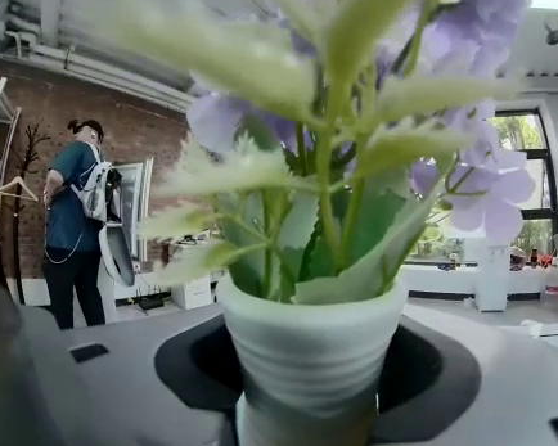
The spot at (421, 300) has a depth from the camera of 78 inches.
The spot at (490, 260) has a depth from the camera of 50 inches.
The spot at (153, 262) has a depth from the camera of 91 inches.
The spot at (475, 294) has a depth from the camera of 59 inches.
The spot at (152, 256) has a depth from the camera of 91 inches.
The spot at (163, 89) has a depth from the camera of 77 inches.
